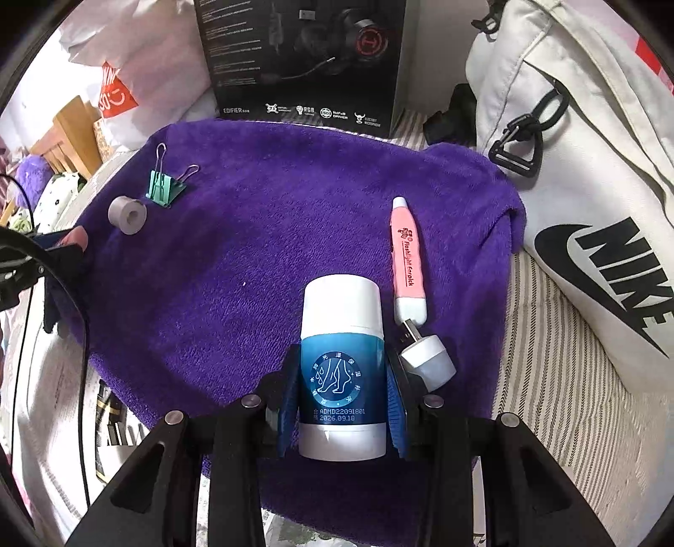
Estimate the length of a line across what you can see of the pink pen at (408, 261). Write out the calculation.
Physical size ≈ 1.6 cm
Edge pixels: (392, 262), (420, 261)
Apparent size = √((420 - 392)² + (262 - 261)²) = 28 px
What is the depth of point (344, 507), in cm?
9.1
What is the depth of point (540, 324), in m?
0.138
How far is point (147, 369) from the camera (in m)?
0.120
